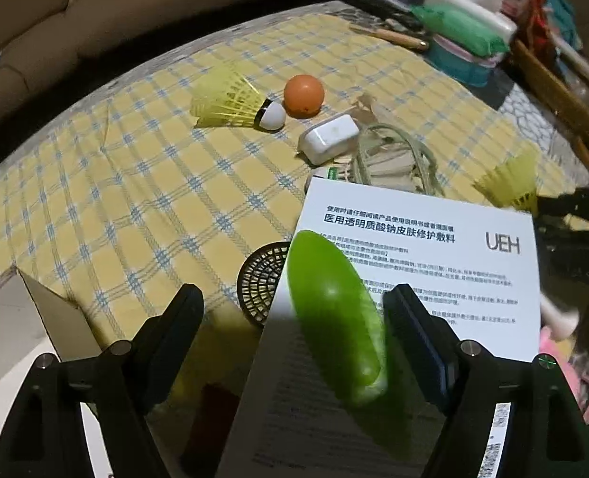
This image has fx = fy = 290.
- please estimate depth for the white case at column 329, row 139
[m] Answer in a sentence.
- The estimated depth of the white case at column 329, row 139 from the camera is 0.205 m.
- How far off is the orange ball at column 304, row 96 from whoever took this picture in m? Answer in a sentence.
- The orange ball at column 304, row 96 appears at a camera distance of 0.237 m.
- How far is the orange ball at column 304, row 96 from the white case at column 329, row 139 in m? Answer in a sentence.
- The orange ball at column 304, row 96 and the white case at column 329, row 139 sit about 0.064 m from each other.
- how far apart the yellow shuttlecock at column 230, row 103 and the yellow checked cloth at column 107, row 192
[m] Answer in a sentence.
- The yellow checked cloth at column 107, row 192 lies at a distance from the yellow shuttlecock at column 230, row 103 of about 0.132 m.
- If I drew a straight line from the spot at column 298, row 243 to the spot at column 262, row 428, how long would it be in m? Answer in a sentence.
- In the real scene, the spot at column 298, row 243 and the spot at column 262, row 428 are separated by 0.082 m, point to point.
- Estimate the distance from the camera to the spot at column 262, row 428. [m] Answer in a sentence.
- By my estimate, the spot at column 262, row 428 is 0.099 m from the camera.
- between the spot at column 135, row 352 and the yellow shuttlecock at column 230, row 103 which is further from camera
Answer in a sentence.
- Between the spot at column 135, row 352 and the yellow shuttlecock at column 230, row 103, the more distant from the lens is the yellow shuttlecock at column 230, row 103.
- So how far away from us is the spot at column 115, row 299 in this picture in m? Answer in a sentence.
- The range from the camera to the spot at column 115, row 299 is 0.172 m.
